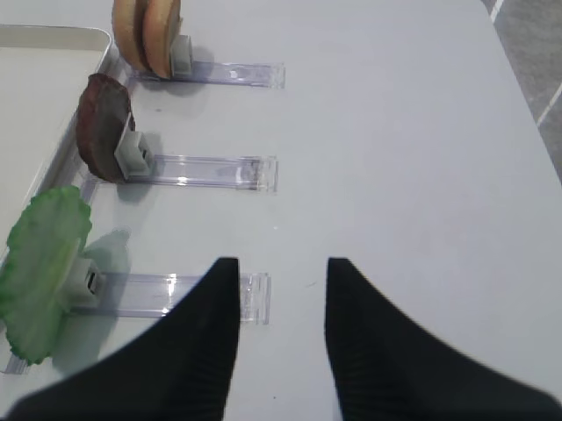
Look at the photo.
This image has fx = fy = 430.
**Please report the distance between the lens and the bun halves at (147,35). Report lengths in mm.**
423

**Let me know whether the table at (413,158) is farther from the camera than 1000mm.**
no

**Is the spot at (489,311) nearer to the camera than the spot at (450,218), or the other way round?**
spot at (489,311)

